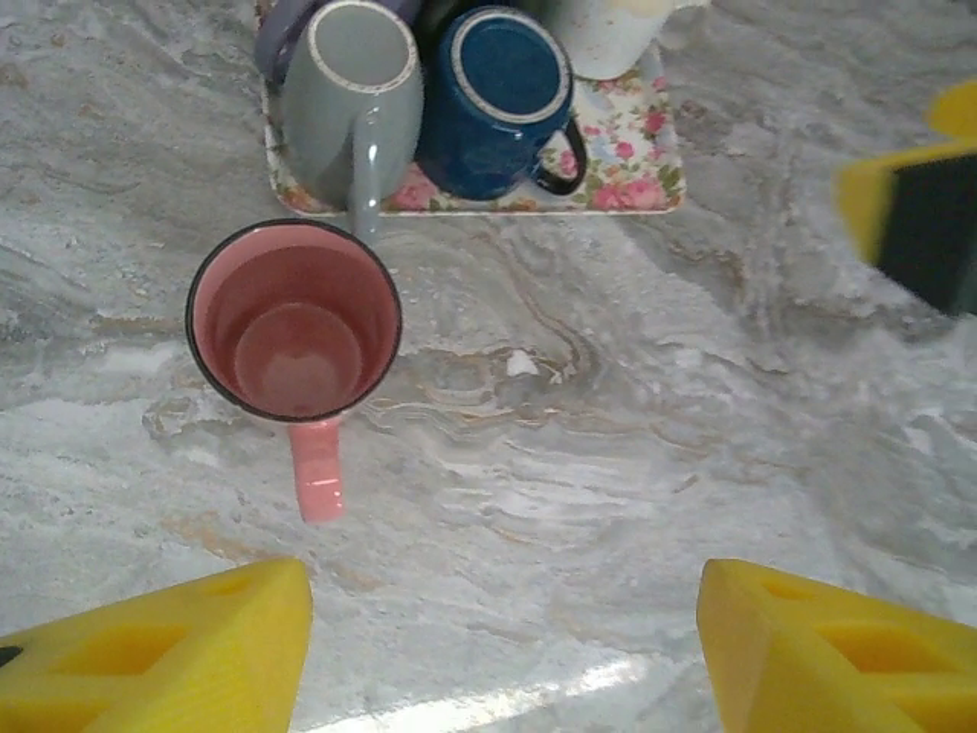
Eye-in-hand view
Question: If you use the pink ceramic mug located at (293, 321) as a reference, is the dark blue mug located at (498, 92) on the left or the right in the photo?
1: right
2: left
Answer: 1: right

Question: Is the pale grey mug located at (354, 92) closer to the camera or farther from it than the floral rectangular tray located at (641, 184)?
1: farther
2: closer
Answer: 2: closer

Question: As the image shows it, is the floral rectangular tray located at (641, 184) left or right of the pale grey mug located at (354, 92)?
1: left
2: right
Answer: 2: right

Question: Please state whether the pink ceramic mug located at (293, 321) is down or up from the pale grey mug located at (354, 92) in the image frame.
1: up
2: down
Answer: 2: down

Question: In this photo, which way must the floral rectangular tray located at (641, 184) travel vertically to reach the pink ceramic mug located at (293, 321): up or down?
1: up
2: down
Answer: 2: down

